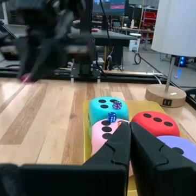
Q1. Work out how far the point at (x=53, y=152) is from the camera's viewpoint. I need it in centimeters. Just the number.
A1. 35.9

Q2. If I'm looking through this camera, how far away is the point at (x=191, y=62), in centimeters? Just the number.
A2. 445.9

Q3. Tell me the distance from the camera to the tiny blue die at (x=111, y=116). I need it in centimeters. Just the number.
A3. 32.1

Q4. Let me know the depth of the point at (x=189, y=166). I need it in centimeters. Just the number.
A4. 3.7

